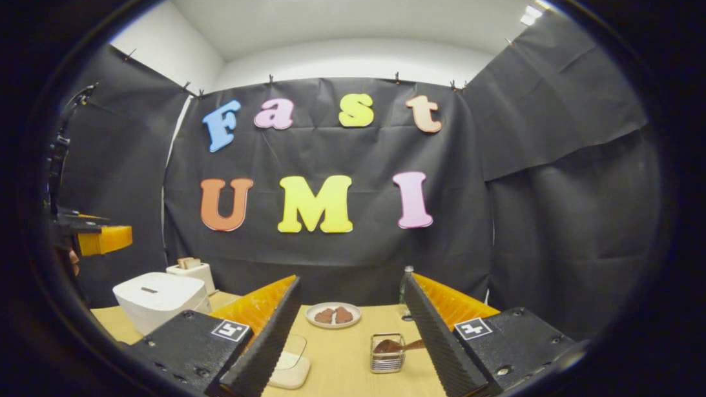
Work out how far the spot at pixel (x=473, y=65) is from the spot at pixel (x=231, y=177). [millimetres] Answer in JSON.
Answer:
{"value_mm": 2227}
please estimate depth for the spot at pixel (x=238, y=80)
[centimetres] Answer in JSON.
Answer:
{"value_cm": 132}
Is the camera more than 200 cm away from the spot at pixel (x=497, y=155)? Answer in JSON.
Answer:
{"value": false}
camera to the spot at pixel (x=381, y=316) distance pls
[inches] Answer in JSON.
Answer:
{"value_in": 26}
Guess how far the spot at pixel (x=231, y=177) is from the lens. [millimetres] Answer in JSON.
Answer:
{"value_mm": 926}
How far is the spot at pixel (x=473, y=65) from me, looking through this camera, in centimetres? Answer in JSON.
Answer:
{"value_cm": 129}
